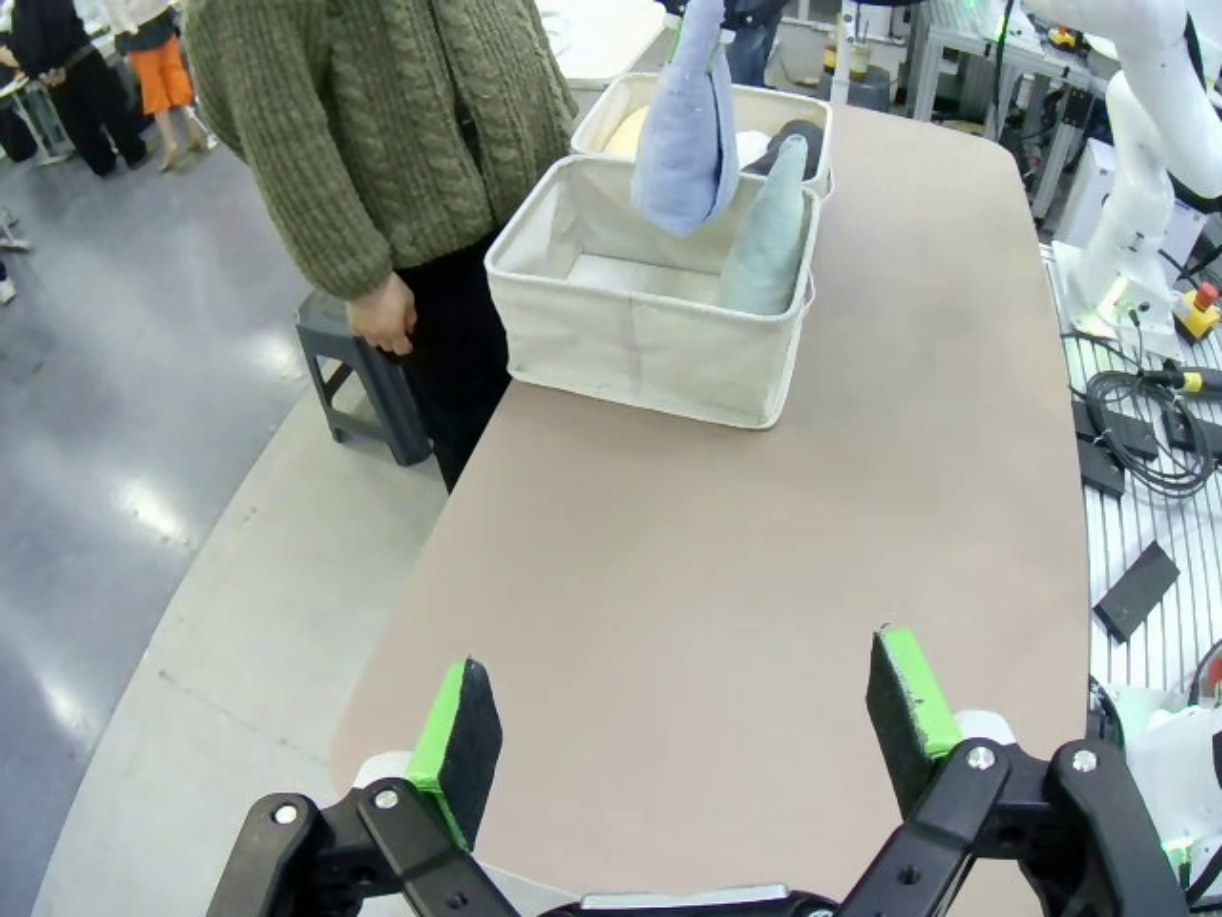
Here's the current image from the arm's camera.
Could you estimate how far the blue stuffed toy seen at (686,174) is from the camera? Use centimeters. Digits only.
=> 49.4
